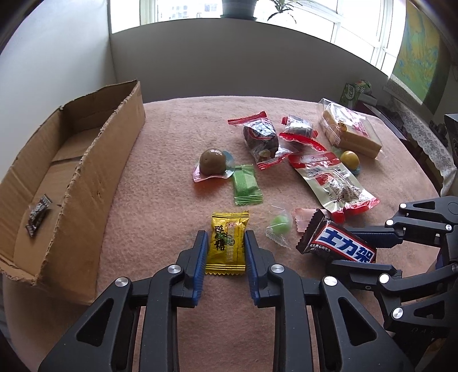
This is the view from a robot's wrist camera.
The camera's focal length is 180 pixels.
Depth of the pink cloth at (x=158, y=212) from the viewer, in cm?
That's 13.5 cm.
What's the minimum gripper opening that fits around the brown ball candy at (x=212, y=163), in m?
My estimate is 0.024 m.
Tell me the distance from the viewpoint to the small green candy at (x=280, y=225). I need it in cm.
It's roughly 11.8 cm from the lens.
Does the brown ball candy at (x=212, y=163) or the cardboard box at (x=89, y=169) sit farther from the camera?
It's the brown ball candy.
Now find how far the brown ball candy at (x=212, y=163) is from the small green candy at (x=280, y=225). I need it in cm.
Roughly 8.1 cm.
